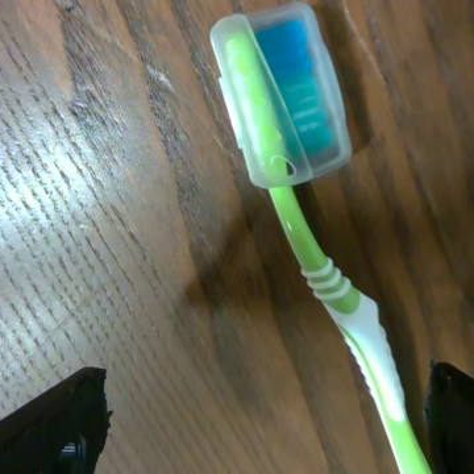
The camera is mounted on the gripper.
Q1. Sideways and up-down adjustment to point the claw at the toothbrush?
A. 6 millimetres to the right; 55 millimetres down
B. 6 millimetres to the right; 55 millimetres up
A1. B

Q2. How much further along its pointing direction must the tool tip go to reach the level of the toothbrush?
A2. 23 millimetres

